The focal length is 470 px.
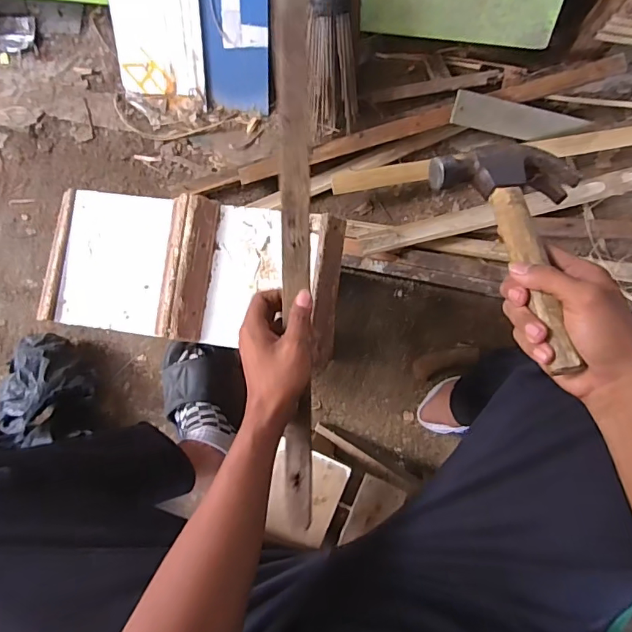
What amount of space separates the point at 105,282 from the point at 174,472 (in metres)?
0.30

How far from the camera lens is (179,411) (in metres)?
0.84

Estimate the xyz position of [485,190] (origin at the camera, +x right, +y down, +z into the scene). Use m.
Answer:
(0.154, -0.114, 0.427)

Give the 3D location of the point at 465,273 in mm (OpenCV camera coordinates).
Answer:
(262, -75, 828)

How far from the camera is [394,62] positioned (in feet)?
2.89

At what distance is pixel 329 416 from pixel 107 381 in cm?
43.3

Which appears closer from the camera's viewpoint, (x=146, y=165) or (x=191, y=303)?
(x=191, y=303)

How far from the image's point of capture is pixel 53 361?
80.4 cm

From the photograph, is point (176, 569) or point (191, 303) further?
point (191, 303)

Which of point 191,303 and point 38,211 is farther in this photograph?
point 38,211

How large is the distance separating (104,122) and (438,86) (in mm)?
658

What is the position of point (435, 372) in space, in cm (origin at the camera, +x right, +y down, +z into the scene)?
(20.8, 9.8, 82.4)

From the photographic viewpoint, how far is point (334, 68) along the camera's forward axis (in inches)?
30.44

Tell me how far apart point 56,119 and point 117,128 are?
0.14 metres

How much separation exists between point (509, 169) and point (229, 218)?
0.33m

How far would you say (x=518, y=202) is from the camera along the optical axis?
0.41 m

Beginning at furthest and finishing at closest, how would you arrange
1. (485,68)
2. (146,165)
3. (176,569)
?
1. (146,165)
2. (485,68)
3. (176,569)

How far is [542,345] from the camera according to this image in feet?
1.18

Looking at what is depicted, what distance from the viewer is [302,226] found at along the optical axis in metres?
0.47

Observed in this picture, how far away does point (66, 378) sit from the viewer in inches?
31.70

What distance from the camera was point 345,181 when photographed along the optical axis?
842 millimetres

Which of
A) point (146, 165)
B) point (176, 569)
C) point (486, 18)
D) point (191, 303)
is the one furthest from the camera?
point (146, 165)

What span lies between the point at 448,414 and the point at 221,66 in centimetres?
74.0
